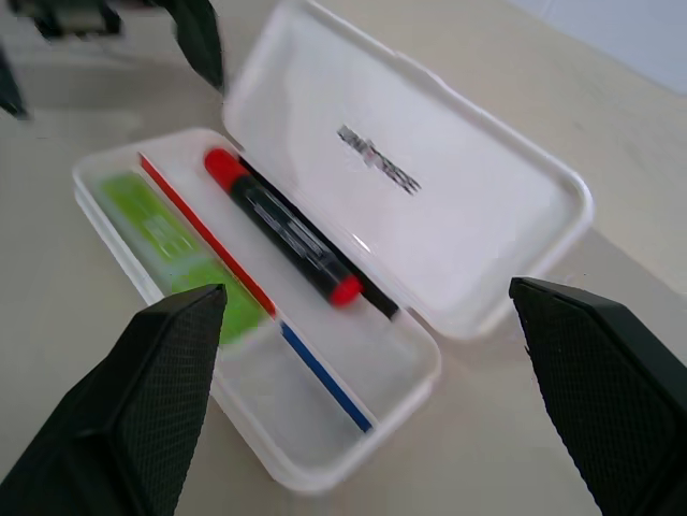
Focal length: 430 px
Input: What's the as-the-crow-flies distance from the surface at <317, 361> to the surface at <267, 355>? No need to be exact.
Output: 24 mm
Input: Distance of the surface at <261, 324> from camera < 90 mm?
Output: no
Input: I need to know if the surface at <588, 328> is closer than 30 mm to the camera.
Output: no
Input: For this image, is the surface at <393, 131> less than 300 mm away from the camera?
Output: yes
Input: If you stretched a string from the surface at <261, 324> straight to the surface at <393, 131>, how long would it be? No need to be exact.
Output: 117 mm
